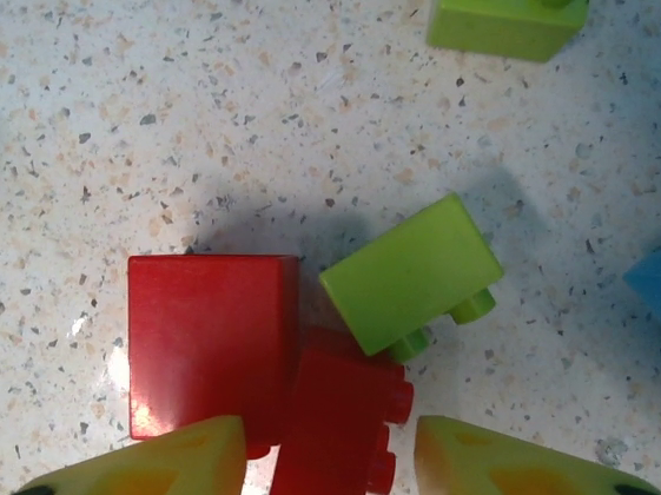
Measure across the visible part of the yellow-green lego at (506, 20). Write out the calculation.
Physical span ≈ 3.3 cm
Opposite edges: (430, 20), (585, 20)
Span in the image = 585 - 430 = 155 px
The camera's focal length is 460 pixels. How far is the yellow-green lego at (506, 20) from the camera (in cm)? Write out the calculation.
Depth = focal length * physical span / span in the image = 460 * 3.3 / 155 = 9.8 cm
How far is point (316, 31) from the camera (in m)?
0.12
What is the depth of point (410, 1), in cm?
11.9
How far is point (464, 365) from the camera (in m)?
0.12
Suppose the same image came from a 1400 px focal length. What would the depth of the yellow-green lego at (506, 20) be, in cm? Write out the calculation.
Depth = focal length * physical span / span in the image = 1400 * 3.3 / 155 = 29.8 cm
